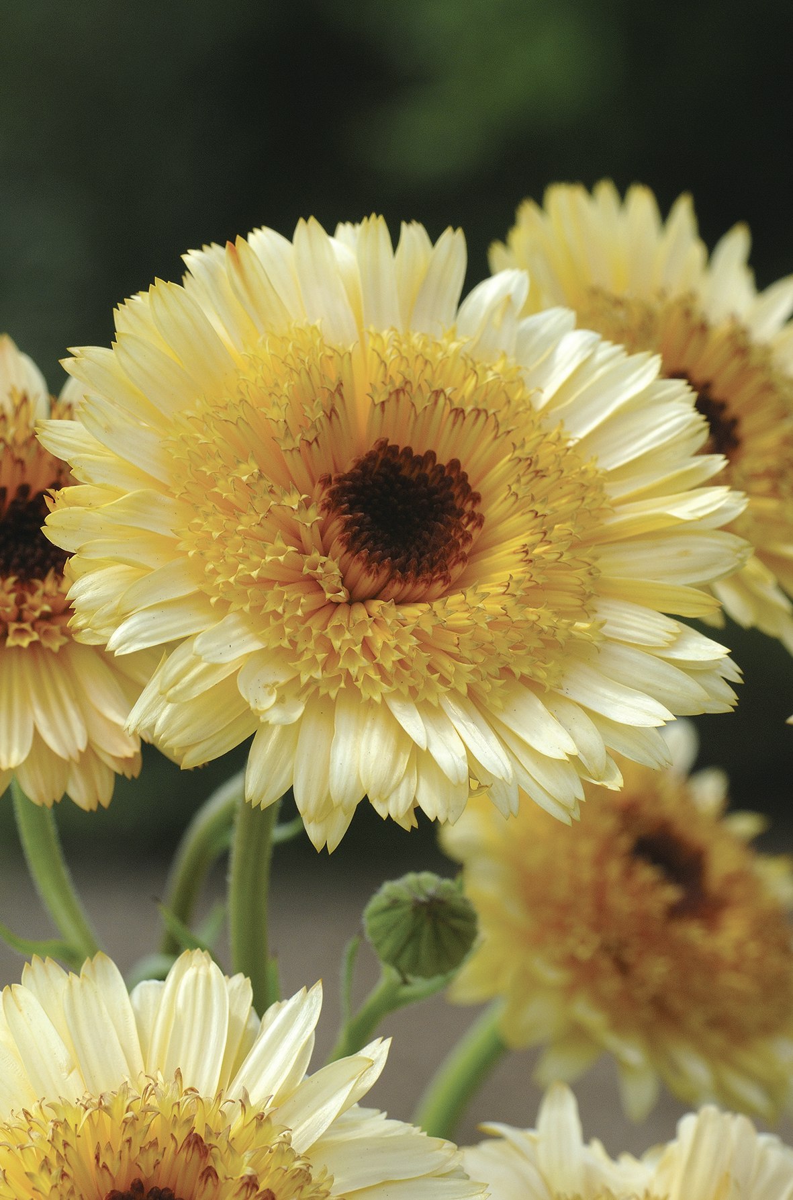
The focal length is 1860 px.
**I want to know how far the green flower stem at (x=252, y=897) is from the camera. Use metres. Number only.**
0.187

**Could you tell me the width of the green flower stem at (x=252, y=897)? Use metres. Number only.**
0.004

